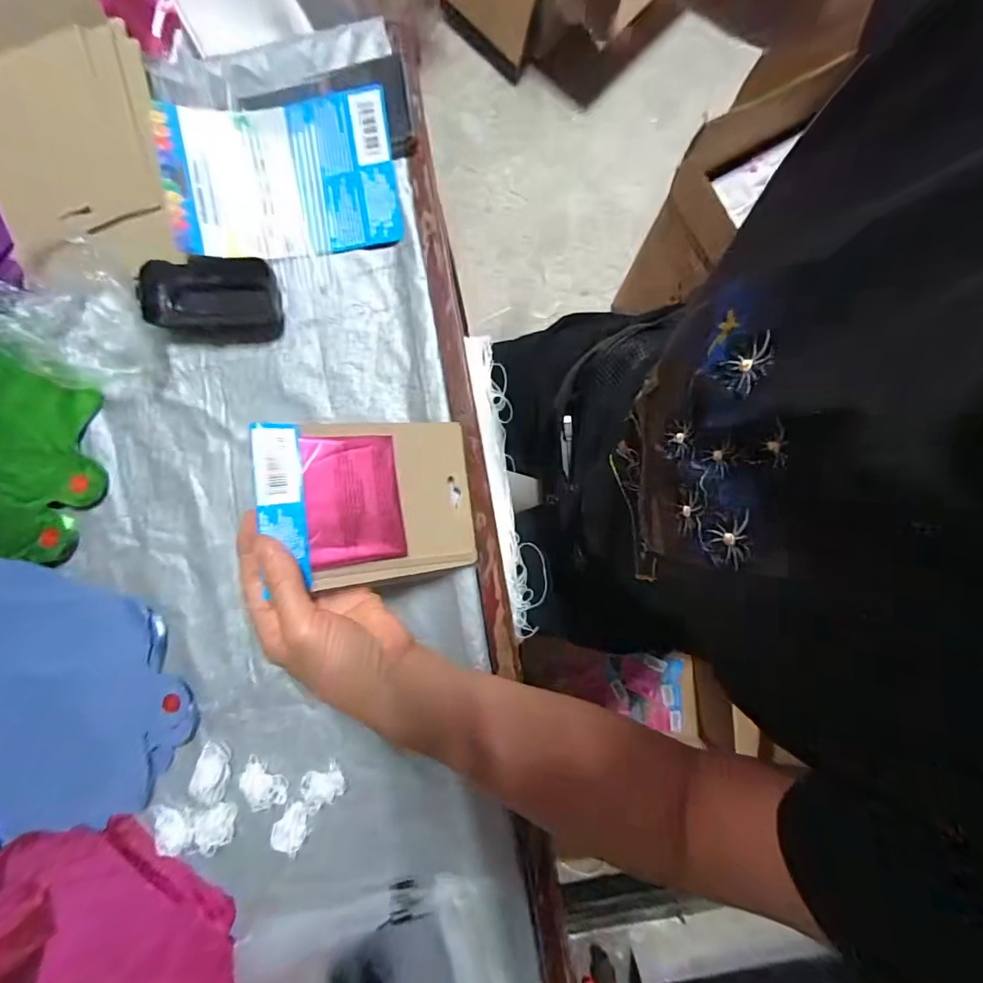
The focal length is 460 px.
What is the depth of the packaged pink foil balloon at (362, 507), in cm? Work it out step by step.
Endpoints: (255, 513), (472, 513)
Real span: about 15.7 cm
Span in pixels = 472 - 255 = 217 px
Depth = focal length * real span / span in pixels = 460 * 15.7 / 217 = 33.3 cm
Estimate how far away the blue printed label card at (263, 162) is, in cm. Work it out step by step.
Endpoints: (161, 176), (396, 176)
Real span: about 19.1 cm
Span in pixels = 396 - 161 = 235 px
Depth = focal length * real span / span in pixels = 460 * 19.1 / 235 = 37.4 cm
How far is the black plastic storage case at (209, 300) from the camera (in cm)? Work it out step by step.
Endpoints: (136, 296), (282, 296)
Real span: about 12.4 cm
Span in pixels = 282 - 136 = 146 px
Depth = focal length * real span / span in pixels = 460 * 12.4 / 146 = 39.1 cm
